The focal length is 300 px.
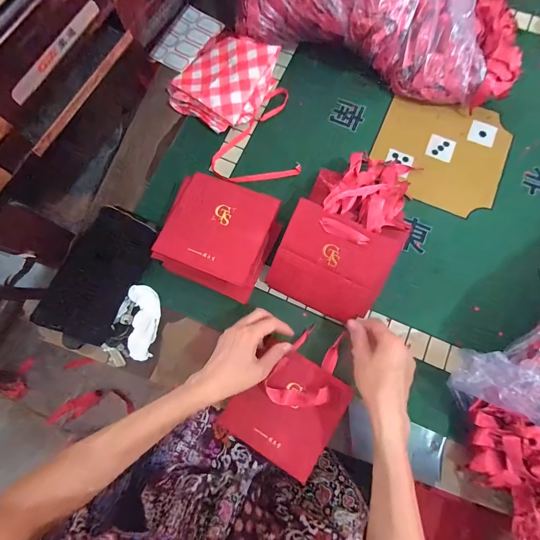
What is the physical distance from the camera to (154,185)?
0.503 m

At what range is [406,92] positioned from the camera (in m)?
0.521

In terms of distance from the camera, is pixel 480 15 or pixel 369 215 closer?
pixel 369 215

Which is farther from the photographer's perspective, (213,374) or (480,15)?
(480,15)

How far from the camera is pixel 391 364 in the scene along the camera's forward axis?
1.127ft

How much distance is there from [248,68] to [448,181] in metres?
0.382

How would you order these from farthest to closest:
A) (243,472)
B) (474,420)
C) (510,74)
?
1. (510,74)
2. (243,472)
3. (474,420)

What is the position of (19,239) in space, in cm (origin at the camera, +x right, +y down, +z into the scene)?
(-36.0, -4.4, 43.7)

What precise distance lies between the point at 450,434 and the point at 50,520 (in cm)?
47.7

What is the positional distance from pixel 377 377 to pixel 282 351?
12.3cm

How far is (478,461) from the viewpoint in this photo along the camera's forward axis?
393mm

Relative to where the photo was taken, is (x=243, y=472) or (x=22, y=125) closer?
(x=22, y=125)

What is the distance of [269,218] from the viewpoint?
1.430 feet

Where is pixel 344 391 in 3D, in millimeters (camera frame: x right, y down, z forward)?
(103, 169, 424)

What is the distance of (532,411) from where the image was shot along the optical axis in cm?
31.1

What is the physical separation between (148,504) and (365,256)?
0.423m

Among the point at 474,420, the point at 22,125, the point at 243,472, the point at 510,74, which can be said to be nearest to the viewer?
the point at 22,125

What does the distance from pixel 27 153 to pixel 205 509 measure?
0.494 meters

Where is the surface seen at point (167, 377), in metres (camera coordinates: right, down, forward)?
(-0.151, 0.157, 0.448)

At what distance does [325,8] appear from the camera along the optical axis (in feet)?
1.534

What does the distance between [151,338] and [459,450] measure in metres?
0.455

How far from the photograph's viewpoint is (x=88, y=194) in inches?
20.52

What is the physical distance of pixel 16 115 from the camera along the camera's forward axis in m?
0.326
